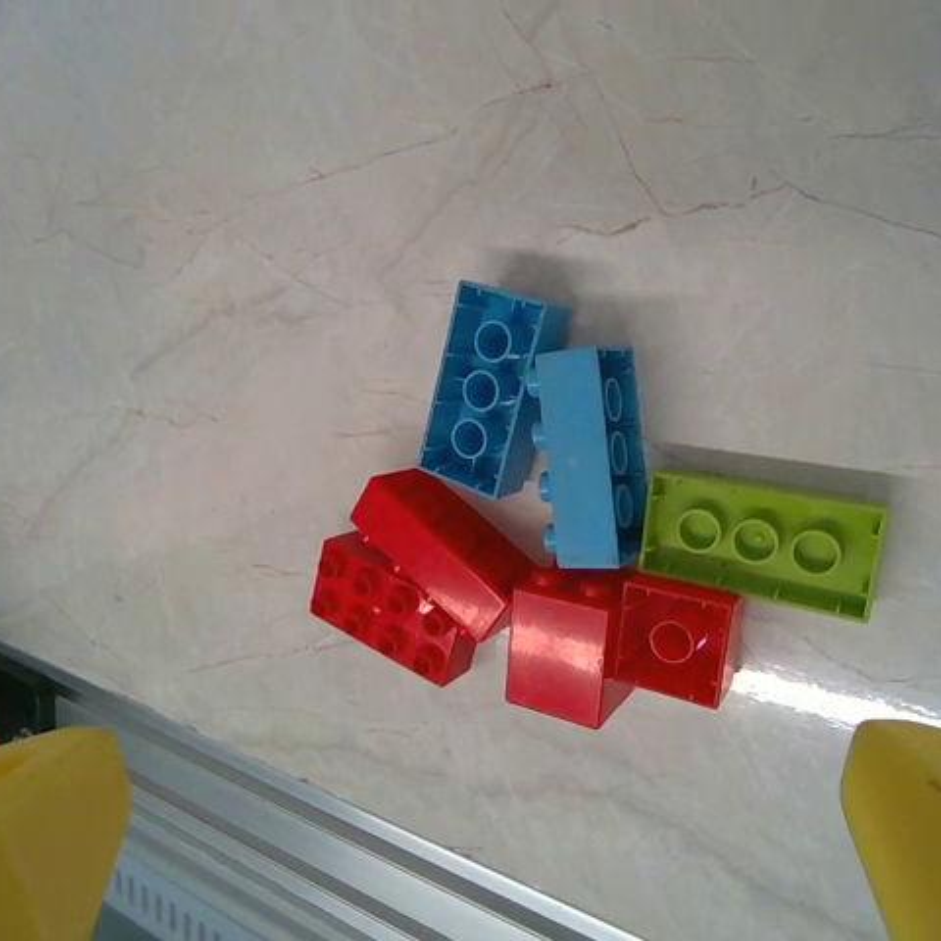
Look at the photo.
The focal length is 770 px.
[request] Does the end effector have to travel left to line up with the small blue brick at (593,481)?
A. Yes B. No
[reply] B
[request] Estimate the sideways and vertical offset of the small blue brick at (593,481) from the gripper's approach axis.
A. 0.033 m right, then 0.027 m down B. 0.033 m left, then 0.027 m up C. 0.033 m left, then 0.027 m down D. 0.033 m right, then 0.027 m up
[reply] A
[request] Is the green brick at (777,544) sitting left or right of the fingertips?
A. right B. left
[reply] A
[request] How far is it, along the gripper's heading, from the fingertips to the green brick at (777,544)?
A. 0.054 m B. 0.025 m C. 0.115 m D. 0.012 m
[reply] C
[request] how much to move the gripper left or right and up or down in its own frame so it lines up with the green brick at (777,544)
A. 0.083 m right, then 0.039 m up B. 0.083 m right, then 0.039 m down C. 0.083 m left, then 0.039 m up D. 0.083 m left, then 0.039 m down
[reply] B
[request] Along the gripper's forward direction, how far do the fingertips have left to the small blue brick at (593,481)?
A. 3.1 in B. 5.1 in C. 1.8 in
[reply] B
